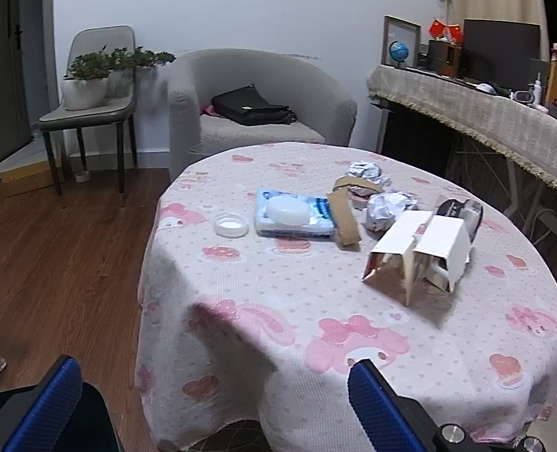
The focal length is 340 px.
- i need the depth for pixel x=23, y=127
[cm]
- approx. 215.7 cm
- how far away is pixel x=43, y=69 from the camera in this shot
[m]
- approx. 2.228 m
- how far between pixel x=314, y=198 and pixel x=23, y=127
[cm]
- approx. 291.9 cm
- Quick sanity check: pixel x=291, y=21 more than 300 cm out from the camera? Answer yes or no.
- no
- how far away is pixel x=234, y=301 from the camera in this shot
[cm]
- approx. 21.8 cm
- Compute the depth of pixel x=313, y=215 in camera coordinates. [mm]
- approx. 315 mm
